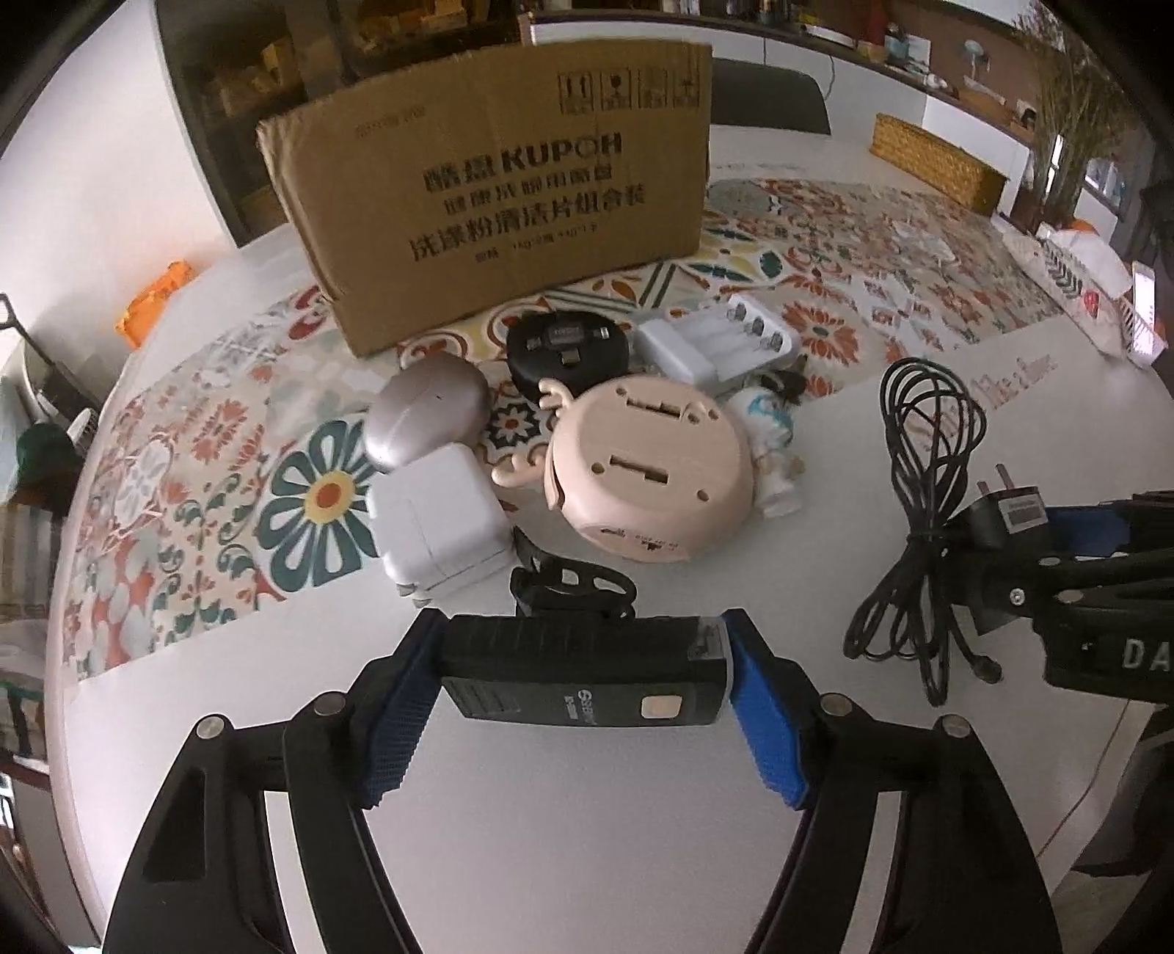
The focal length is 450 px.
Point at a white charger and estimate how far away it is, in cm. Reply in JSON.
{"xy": [442, 531], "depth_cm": 13.8}
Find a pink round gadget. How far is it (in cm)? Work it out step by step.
Position in the image: (646, 465)
Opposite edges: (557, 420), (744, 519)
Size in the image = √((744 − 557)² + (519 − 420)²) = 212 px
Actual size ≈ 7.0 cm
Distance from the camera = focal length × actual size / size in the image = 450 × 7.0 / 212 = 14.9 cm
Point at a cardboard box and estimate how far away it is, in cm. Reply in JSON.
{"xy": [454, 187], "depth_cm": 16.8}
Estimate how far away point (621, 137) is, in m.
0.175
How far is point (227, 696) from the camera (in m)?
0.134
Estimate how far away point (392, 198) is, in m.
0.159
